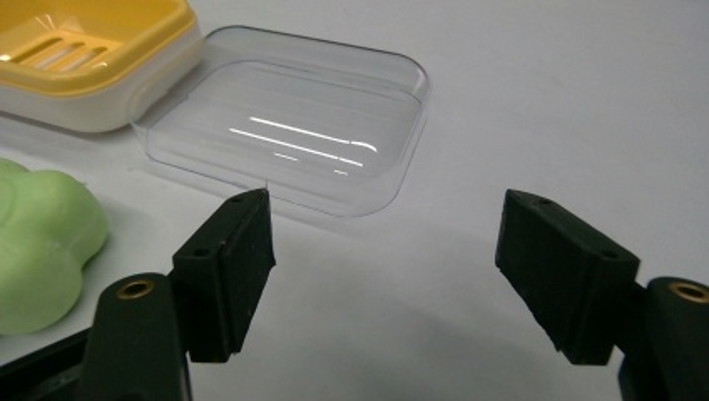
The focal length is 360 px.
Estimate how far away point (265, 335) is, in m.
0.119
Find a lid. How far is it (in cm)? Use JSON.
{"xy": [293, 126], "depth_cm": 18.6}
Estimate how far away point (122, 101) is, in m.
0.169
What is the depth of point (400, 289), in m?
0.130
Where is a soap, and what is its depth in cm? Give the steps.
Position in the image: (42, 246)
Edge pixels: (54, 171), (54, 323)
Size in pixels = 323 - 171 = 152 px
Physical size ≈ 5.0 cm
Depth = focal length * physical size / size in pixels = 360 * 5.0 / 152 = 11.8 cm
